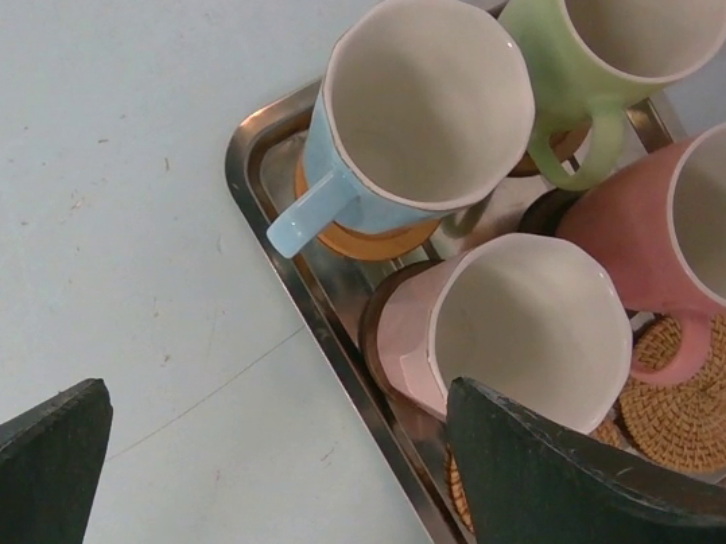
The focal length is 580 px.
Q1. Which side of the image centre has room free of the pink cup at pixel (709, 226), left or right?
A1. Left

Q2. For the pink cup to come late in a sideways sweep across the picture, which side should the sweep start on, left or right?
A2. Left

